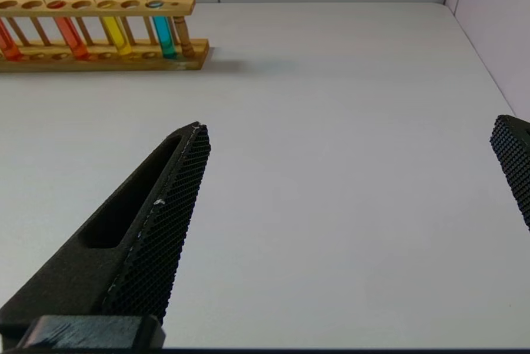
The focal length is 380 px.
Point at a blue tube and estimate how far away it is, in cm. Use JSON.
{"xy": [163, 36], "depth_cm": 50.5}
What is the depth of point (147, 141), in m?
0.398
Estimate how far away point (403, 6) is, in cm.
73.9
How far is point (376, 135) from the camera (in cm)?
42.7
